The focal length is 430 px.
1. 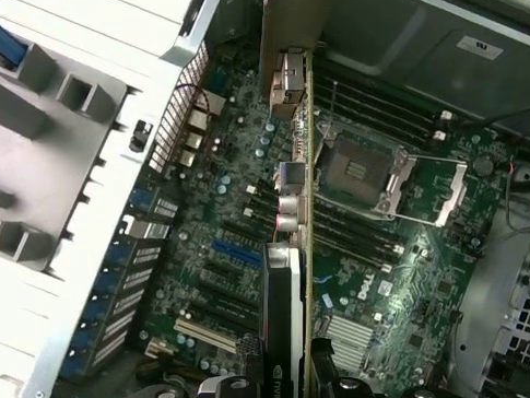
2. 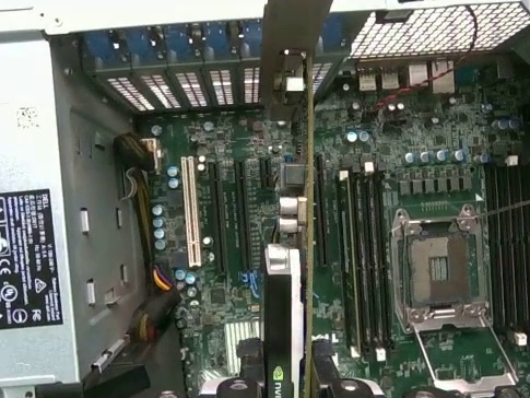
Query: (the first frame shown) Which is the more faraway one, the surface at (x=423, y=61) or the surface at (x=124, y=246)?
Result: the surface at (x=423, y=61)
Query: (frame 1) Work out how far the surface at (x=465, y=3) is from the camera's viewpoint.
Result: about 28.0 centimetres
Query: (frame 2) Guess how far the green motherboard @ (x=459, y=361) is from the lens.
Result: about 35.3 centimetres
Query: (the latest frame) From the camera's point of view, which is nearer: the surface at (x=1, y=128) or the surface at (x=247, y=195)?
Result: the surface at (x=1, y=128)
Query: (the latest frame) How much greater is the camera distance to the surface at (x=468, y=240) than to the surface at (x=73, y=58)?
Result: about 12.7 centimetres
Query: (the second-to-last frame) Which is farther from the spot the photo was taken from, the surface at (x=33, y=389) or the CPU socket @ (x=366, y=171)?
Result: the CPU socket @ (x=366, y=171)
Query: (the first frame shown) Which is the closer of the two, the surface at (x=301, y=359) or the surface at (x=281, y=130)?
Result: the surface at (x=301, y=359)
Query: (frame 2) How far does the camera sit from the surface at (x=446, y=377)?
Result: about 35.2 centimetres
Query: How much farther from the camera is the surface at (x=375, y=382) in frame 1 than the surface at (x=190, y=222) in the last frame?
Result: 6.9 centimetres
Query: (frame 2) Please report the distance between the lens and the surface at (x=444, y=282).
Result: about 35.2 centimetres
